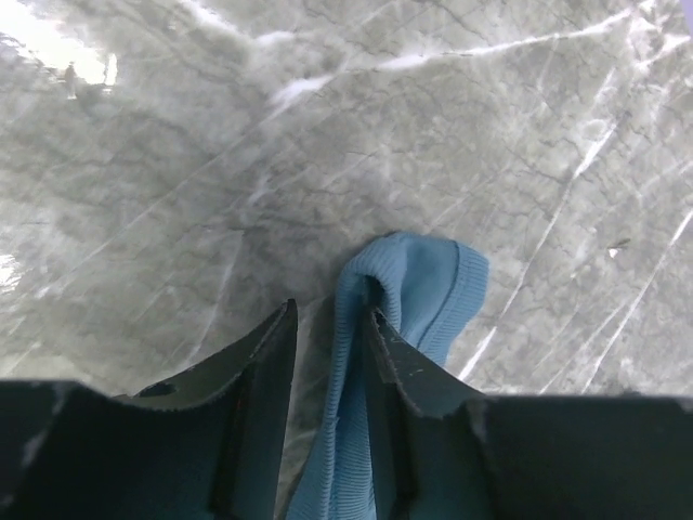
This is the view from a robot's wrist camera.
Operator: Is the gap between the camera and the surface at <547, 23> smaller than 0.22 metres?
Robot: Yep
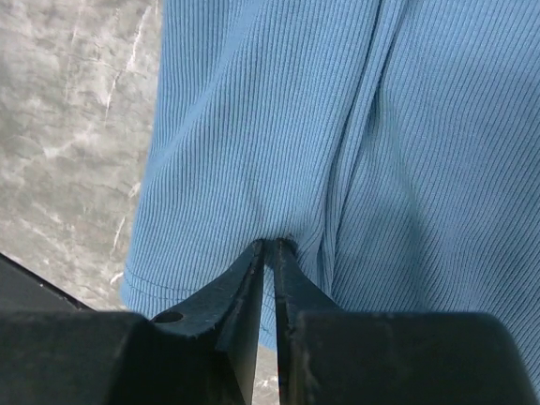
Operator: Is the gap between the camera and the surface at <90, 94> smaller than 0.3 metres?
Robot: Yep
